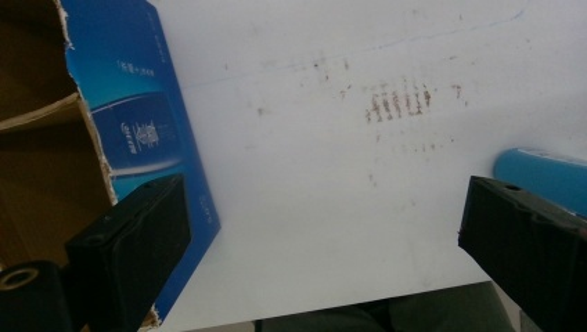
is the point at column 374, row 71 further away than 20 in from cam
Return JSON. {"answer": false}
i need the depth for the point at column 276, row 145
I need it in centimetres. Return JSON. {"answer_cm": 33.5}
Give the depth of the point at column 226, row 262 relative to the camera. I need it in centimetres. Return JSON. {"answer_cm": 36.6}
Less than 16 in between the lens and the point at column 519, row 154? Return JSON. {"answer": true}
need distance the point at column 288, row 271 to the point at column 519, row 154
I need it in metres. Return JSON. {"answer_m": 0.289}
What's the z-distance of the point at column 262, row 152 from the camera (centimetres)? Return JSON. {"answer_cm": 33.7}
